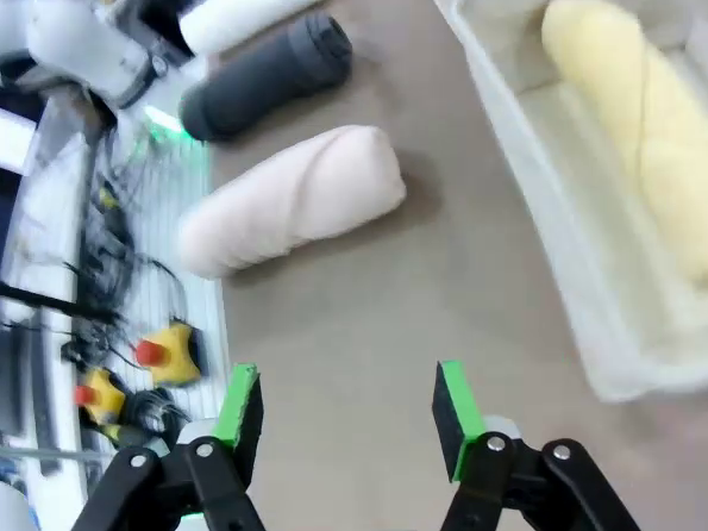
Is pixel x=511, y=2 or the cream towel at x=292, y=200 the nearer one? Closer: pixel x=511, y=2
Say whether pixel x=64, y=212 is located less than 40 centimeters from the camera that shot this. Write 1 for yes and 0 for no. 0
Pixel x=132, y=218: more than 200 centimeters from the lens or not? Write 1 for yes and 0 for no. 0
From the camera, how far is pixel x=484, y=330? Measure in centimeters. I'd say 30.3 centimeters.
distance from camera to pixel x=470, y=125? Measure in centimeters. 35.4 centimeters, roughly.
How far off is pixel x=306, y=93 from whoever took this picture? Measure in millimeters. The camera is 424 millimeters from pixel x=306, y=93.
